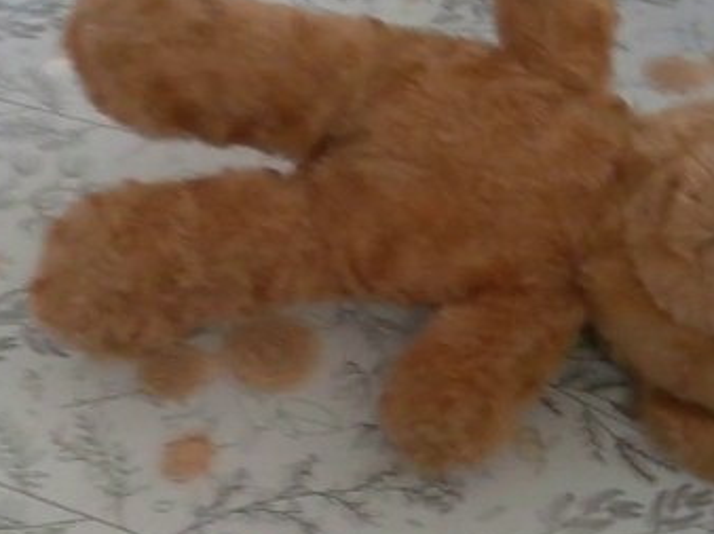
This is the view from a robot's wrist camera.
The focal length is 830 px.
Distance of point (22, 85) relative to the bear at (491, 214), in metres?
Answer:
Just about 0.264 metres.
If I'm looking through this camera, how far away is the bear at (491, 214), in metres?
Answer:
Roughly 0.297 metres.
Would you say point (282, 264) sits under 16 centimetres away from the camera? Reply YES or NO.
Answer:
NO
